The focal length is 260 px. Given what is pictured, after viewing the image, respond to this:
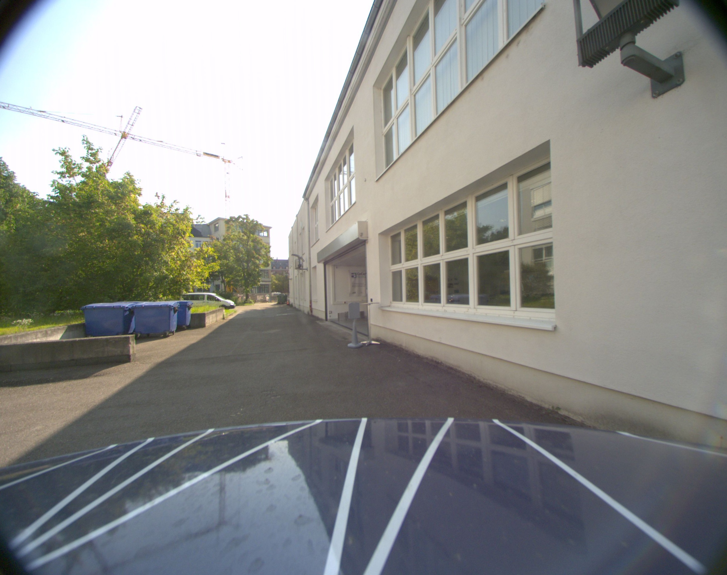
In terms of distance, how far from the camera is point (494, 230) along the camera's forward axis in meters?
6.11

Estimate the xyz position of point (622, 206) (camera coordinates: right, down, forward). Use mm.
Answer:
(2277, -740, 2255)

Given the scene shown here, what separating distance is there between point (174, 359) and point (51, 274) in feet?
31.0

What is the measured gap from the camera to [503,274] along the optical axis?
9308mm

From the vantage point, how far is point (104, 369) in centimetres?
534

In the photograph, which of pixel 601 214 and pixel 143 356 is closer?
pixel 601 214

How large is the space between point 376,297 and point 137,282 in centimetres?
1388

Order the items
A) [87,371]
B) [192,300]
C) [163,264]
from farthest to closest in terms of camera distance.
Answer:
[192,300]
[163,264]
[87,371]

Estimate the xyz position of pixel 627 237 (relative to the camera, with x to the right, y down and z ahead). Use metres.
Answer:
(2.29, -0.46, 2.22)

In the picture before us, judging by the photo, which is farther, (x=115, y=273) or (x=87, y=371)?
(x=115, y=273)

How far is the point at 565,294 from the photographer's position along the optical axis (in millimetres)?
2699

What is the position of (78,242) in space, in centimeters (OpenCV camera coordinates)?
(-1520, -252, 1355)

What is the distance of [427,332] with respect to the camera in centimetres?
505

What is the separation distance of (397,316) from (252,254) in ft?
128

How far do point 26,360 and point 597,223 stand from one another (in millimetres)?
9309

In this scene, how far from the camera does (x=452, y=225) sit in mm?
5293

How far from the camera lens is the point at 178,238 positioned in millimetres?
14312

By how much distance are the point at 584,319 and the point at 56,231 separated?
2140cm

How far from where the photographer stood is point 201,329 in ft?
40.0

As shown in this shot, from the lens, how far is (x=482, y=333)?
3723 mm

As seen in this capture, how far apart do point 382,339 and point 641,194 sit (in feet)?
19.1

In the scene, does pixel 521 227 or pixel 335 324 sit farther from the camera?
pixel 335 324

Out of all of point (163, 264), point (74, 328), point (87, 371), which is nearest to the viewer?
point (87, 371)
